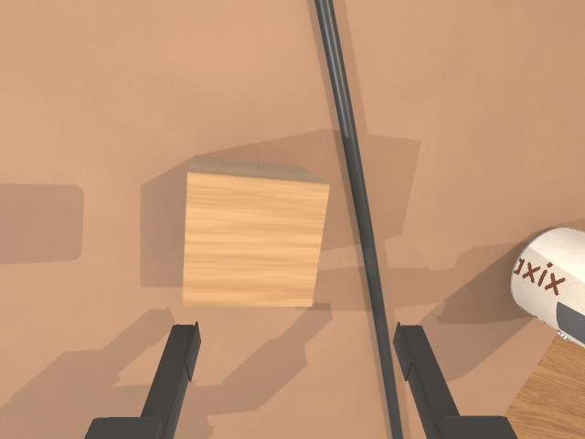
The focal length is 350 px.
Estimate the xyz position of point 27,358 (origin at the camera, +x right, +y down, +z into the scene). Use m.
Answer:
(-0.115, 0.060, 0.151)

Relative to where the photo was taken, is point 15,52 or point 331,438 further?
point 331,438

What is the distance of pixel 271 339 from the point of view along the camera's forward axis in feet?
0.573

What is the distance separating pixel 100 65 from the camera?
0.126 meters

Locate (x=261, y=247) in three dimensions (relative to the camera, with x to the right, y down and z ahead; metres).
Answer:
(-0.010, 0.009, 0.112)

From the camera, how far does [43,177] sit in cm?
13.2

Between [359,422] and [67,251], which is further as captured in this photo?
[359,422]

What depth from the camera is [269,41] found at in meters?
0.136

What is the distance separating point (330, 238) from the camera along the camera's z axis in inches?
6.53

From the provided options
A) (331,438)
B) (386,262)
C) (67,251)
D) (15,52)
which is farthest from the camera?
(331,438)

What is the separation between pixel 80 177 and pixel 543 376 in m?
2.098

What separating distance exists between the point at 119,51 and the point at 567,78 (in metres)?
0.202

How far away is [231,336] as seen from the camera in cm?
16.9

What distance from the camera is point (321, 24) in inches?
5.26

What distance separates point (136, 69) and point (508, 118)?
0.168 meters

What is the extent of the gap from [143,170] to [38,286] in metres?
0.066

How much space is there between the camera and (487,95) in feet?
0.532
